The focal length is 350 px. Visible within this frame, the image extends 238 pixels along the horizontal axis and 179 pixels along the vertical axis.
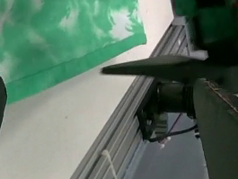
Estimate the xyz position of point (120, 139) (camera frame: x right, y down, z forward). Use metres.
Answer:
(0.001, 0.080, 0.587)

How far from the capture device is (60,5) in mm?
367

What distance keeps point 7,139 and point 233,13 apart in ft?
0.790

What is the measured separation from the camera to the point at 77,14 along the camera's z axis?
39.9 cm

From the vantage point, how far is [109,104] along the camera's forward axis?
55.4cm

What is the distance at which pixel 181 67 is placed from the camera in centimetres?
26.4

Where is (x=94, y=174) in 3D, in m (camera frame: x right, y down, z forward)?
(-0.034, 0.119, 0.513)

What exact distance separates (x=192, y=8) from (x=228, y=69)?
0.165ft

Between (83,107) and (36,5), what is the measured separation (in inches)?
7.19

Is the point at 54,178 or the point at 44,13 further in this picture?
the point at 54,178

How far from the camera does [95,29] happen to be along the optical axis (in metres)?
0.435

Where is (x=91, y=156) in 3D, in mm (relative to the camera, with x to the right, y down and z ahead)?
(-39, 91, 502)

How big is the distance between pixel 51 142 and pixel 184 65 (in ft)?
0.702

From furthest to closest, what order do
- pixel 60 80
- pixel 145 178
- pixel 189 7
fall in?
pixel 145 178, pixel 60 80, pixel 189 7

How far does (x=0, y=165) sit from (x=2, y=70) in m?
0.097

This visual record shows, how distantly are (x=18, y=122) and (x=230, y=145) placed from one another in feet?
0.949

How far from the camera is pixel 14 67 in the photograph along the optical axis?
0.315 m

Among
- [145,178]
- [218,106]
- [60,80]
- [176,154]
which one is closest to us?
[218,106]

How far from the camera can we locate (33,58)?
33.6 centimetres

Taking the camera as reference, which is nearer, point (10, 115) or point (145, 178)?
point (10, 115)

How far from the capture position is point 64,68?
378 mm

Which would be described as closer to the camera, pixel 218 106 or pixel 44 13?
pixel 218 106

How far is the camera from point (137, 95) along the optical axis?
658 mm
